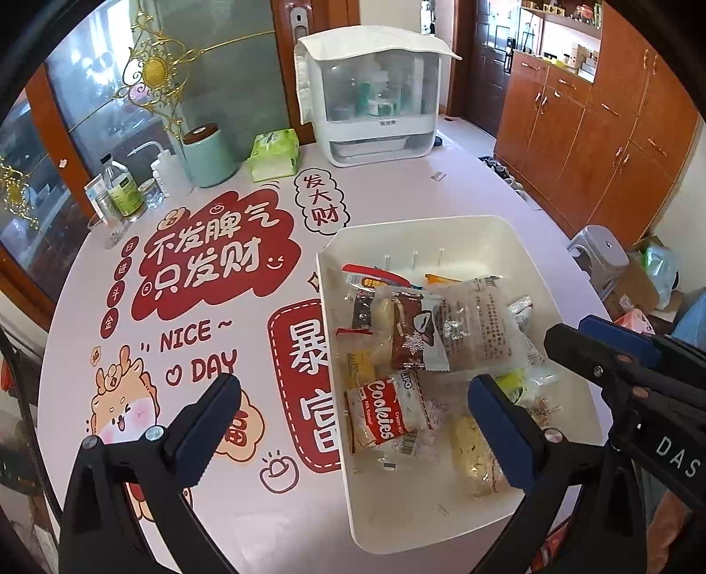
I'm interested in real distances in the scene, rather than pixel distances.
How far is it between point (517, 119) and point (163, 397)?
2357 mm

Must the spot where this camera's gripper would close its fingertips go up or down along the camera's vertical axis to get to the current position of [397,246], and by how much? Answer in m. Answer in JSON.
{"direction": "up", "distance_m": 0.101}

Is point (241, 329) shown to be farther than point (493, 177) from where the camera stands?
No

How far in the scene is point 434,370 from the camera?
0.232m

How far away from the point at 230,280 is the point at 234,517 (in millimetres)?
326

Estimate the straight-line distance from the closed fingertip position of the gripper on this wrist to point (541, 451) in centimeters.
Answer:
9.4

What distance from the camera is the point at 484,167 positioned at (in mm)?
528

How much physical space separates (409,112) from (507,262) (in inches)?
14.24

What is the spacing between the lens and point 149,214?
518 millimetres

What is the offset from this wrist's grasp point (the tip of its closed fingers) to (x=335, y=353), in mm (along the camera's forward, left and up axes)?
(123, 15, -16)

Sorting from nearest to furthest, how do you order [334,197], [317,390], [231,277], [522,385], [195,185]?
[522,385] → [317,390] → [231,277] → [334,197] → [195,185]

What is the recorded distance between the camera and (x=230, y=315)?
13.71 inches

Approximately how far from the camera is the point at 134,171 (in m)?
0.475

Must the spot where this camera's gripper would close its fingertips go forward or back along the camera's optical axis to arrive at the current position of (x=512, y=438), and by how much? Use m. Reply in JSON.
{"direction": "back", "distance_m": 0.062}

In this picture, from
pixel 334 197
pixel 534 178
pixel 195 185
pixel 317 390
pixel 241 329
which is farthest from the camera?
pixel 534 178

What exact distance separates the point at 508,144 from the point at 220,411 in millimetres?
2347

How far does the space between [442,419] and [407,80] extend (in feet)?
1.855

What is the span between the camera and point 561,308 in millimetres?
324

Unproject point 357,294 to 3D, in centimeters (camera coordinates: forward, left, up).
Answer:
(31.9, -0.7, 0.6)

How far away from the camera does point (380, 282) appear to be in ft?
1.042

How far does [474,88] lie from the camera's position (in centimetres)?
210.1

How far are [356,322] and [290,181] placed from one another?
36.5 cm

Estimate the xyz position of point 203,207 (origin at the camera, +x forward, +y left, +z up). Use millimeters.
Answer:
(497, 318, 198)

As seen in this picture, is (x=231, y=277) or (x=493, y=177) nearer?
(x=231, y=277)

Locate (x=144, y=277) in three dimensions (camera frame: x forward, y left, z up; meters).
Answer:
(0.402, 0.391, 0.042)

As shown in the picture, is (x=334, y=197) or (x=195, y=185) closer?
(x=334, y=197)

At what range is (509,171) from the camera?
5.695 ft
